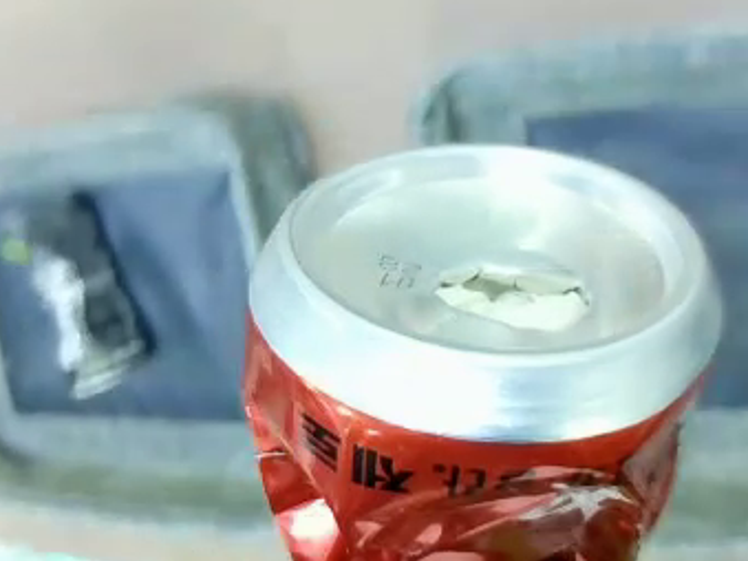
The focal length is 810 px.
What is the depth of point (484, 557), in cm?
10.5
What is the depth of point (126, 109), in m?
0.435
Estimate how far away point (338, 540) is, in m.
0.110
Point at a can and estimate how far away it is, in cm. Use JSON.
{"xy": [484, 327], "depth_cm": 10.6}
